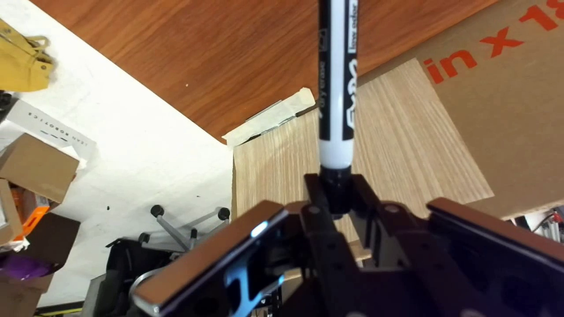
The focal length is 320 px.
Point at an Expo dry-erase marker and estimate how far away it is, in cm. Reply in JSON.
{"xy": [337, 88], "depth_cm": 14.3}
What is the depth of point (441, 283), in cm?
8.1
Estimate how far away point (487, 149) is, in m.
0.227
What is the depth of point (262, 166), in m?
0.350
